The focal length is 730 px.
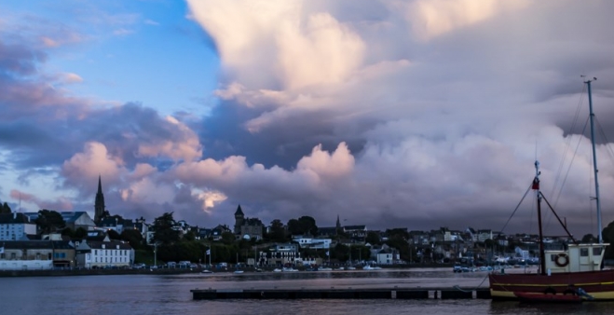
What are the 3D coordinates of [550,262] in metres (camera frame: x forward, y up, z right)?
(59.43, -8.45, 19.61)

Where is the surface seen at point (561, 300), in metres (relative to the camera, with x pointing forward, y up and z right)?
(56.51, -10.95, 19.48)

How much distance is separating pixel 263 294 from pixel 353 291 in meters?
9.24

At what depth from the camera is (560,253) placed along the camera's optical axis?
5769cm

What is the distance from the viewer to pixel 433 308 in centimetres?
5938

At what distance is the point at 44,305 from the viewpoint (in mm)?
75450

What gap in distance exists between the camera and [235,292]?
76.3m

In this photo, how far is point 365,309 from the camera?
199ft

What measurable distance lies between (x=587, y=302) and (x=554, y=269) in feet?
11.4

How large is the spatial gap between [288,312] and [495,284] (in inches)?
688

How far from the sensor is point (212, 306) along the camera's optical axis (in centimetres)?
6774

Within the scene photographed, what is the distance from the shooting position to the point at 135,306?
7201cm

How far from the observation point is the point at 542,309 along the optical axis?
180 ft

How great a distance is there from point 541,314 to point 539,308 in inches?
179

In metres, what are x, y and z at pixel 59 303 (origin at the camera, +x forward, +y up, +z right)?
(77.96, -15.41, -26.21)

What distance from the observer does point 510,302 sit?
61787mm

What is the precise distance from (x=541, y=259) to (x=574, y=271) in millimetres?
3401
